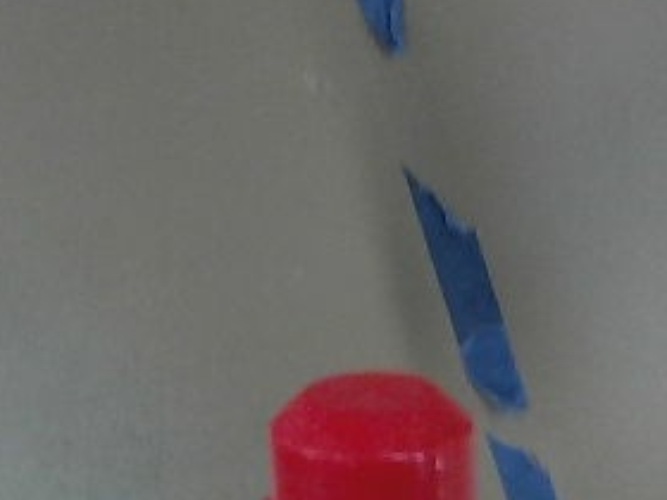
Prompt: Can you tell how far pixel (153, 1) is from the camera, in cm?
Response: around 21 centimetres

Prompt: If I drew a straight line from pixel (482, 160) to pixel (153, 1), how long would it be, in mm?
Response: around 71 millimetres

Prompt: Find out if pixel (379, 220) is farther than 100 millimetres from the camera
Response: yes

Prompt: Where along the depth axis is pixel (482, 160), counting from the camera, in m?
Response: around 0.22 metres

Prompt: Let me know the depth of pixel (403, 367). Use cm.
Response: around 22 centimetres

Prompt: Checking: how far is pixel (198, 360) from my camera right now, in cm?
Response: around 22 centimetres

